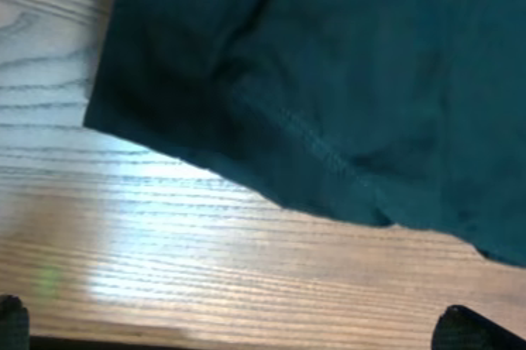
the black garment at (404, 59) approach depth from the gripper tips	11.4 cm
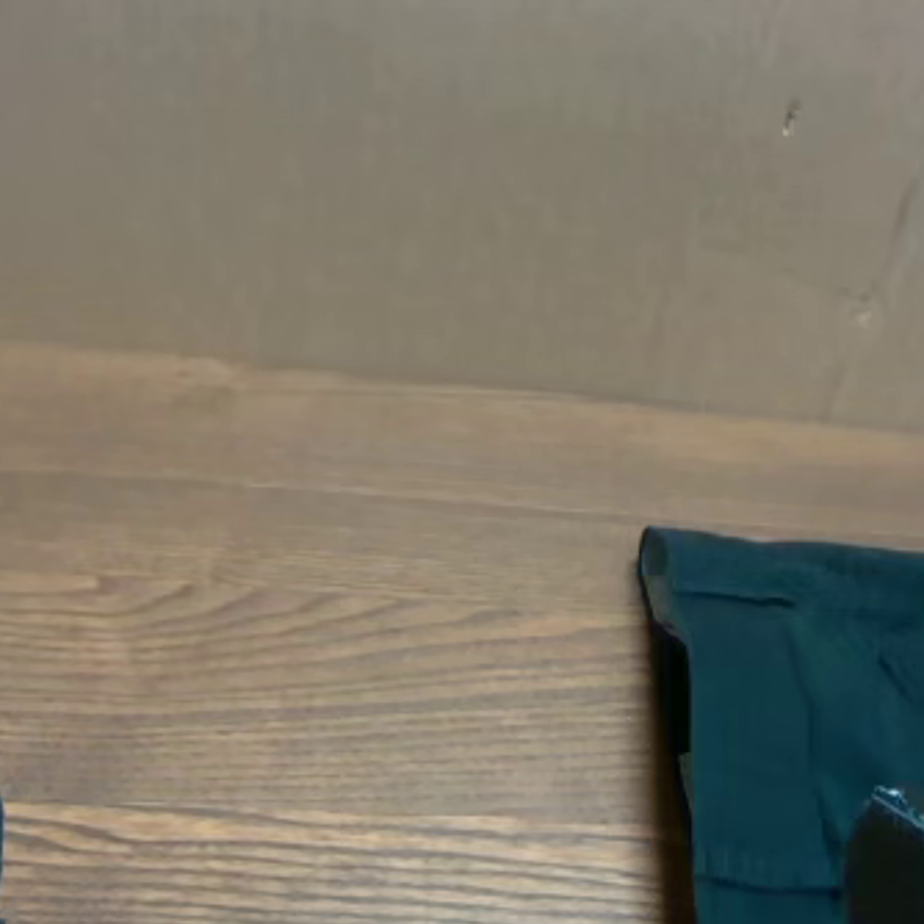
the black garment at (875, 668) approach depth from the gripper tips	22.3 cm
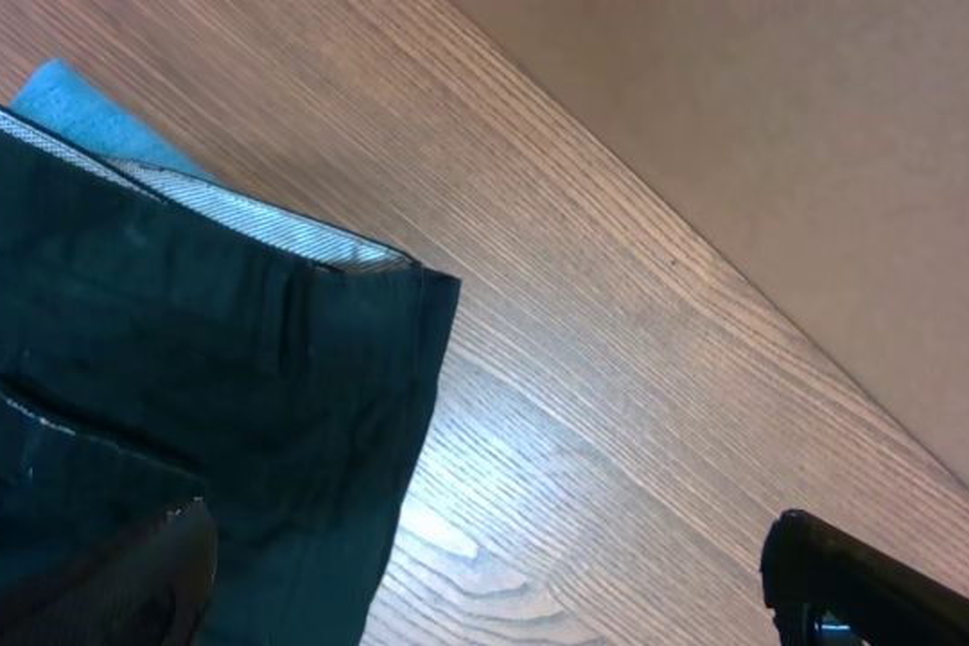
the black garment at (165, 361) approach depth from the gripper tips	13.8 cm
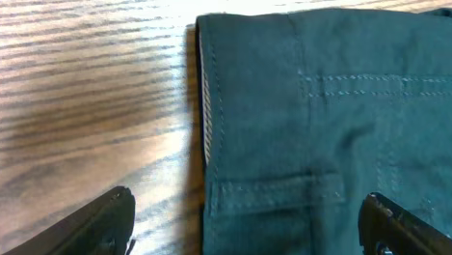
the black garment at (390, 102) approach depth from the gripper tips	5.6 cm
